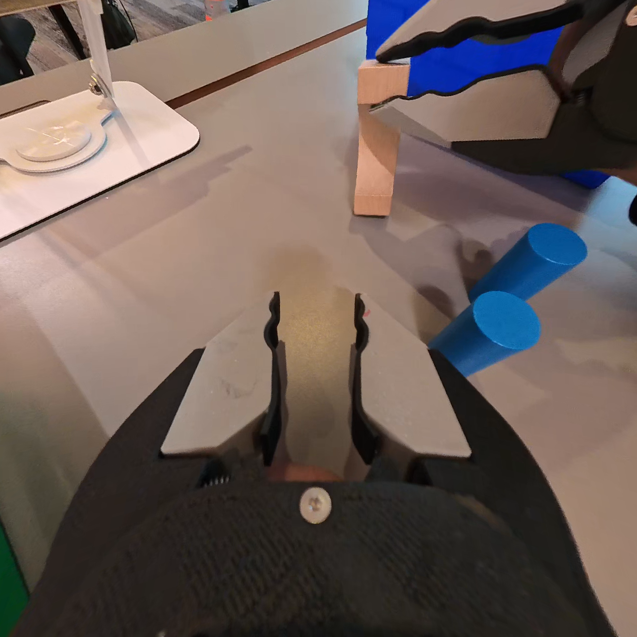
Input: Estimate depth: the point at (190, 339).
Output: 177 mm
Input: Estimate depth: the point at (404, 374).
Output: 83 mm
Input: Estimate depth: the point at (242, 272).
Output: 202 mm
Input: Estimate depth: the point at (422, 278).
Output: 204 mm
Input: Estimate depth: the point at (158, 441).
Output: 64 mm
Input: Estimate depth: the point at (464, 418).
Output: 70 mm
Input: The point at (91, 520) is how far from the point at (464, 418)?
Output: 85 mm
